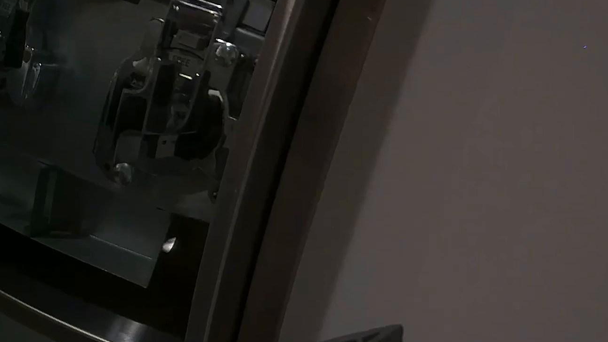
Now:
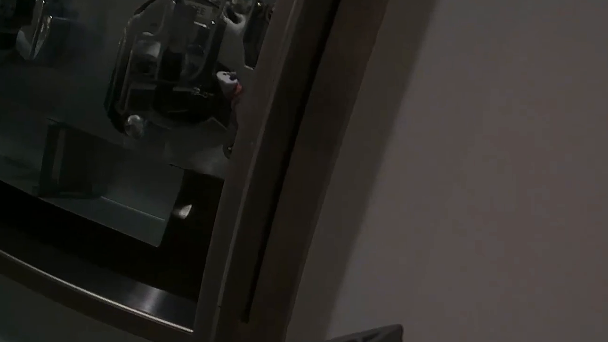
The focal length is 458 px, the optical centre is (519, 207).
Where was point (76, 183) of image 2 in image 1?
[67, 224]
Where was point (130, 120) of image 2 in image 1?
[118, 167]
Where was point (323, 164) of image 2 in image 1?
[305, 205]
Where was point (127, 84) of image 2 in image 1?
[116, 132]
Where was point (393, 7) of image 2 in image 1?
[372, 54]
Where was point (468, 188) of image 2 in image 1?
[446, 226]
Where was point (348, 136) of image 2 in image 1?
[330, 177]
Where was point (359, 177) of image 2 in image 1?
[340, 217]
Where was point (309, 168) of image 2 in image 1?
[291, 209]
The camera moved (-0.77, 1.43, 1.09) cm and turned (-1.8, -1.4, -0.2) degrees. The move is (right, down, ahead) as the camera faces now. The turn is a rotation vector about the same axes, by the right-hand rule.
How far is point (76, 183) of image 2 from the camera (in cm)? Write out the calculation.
In image 1: (67, 224)
Lens distortion: too large to triangulate
Depth ~ 20.8 cm
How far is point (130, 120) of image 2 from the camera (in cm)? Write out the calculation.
In image 1: (118, 167)
Lens distortion: too large to triangulate
Depth ~ 19.3 cm
